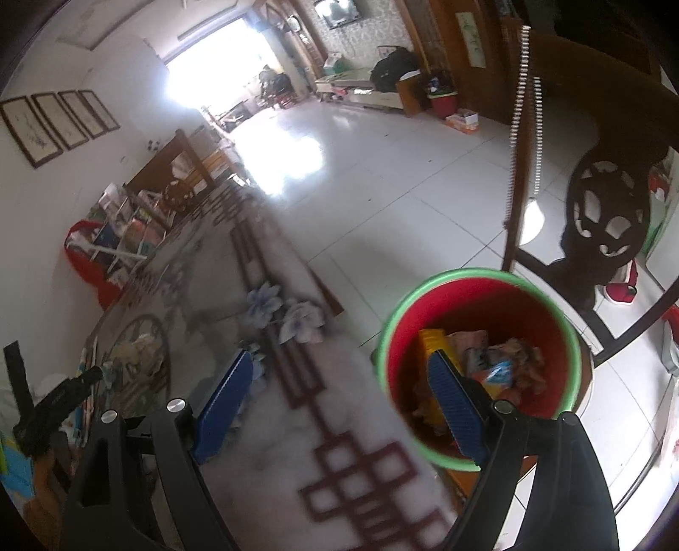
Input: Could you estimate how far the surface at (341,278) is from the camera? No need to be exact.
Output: The surface at (341,278) sits 51 inches from the camera.
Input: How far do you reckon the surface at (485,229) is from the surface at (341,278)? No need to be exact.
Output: The straight-line distance between the surface at (485,229) and the surface at (341,278) is 30 inches.
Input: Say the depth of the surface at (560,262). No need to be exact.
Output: As far as I can tell, the surface at (560,262) is 15 inches from the camera.
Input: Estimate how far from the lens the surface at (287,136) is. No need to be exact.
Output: The depth of the surface at (287,136) is 111 inches.
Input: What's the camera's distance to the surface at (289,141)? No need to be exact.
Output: The range from the camera to the surface at (289,141) is 106 inches.
